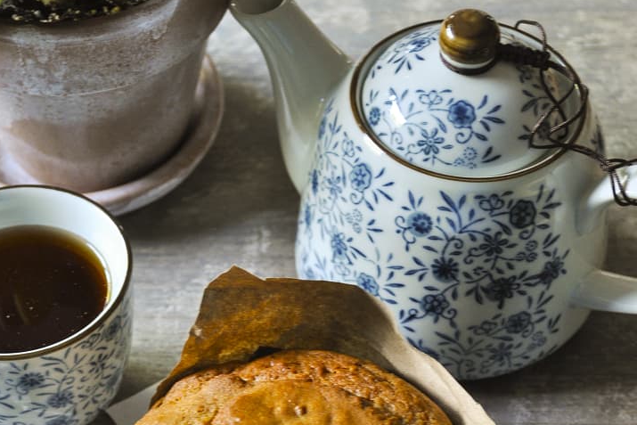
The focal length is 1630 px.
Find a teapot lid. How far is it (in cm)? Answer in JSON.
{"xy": [466, 98], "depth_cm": 45.0}
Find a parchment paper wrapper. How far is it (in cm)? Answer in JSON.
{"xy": [373, 339], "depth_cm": 47.2}
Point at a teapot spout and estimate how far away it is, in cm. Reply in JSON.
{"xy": [291, 69], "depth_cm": 50.3}
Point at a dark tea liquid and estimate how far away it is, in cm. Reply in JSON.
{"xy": [19, 290], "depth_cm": 48.3}
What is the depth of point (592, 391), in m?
0.511
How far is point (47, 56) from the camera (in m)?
0.478
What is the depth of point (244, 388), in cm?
45.2
